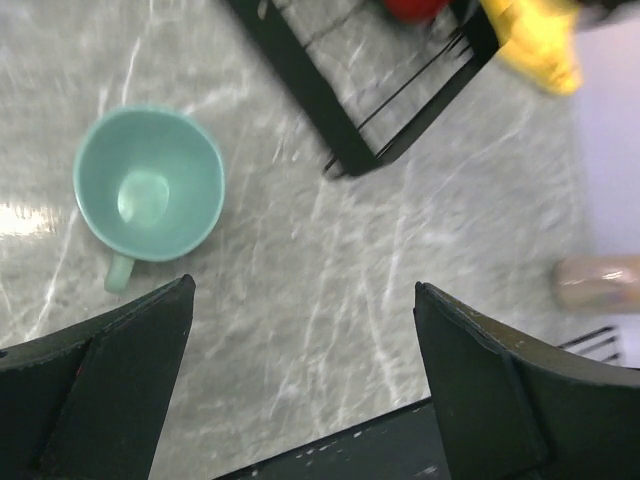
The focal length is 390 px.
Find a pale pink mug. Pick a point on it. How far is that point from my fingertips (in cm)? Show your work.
Where the fingertips would meet: pixel (303, 289), depth ≈ 14.9 cm
Pale pink mug: pixel (598, 282), depth ≈ 52.7 cm
Ahead = object depth − fingertip depth = 52.7 − 14.9 = 37.8 cm
Right of the fingertips ≈ 38.7 cm
Down from the fingertips ≈ 3.7 cm
Total distance = √(ahead² + right² + down²) = √(37.8² + 38.7² + 3.7²) = 54.2 cm
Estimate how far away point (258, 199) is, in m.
0.34
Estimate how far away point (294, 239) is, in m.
0.35
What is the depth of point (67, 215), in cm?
26.0
